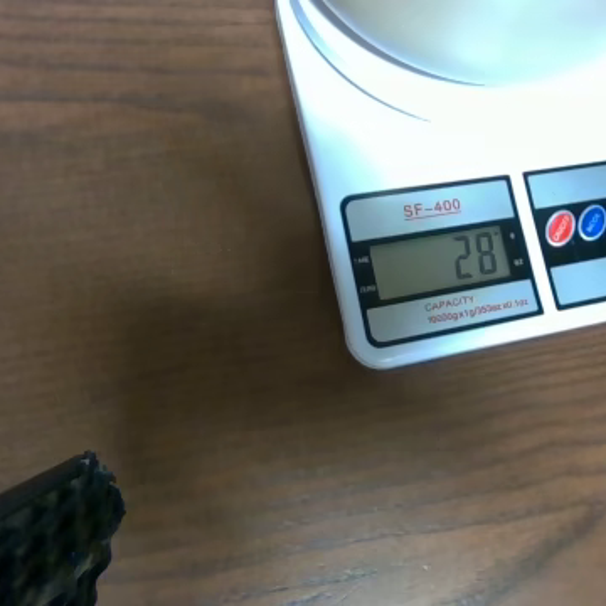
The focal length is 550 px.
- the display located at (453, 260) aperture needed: 20 mm.
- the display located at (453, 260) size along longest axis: 51 mm.
